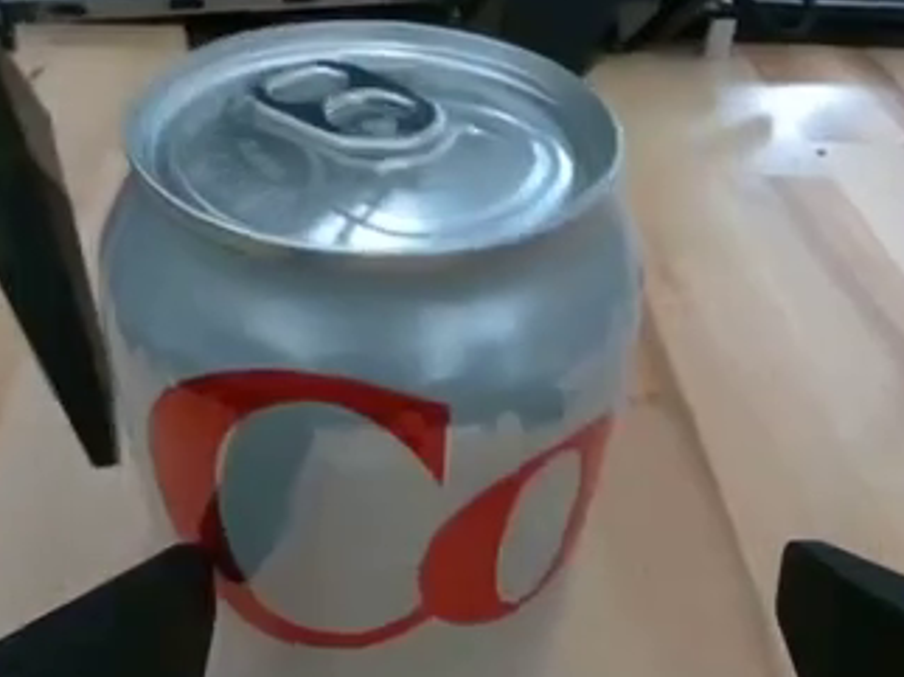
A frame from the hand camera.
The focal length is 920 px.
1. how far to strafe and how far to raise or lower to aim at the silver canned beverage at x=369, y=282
16 millimetres to the left, 37 millimetres up
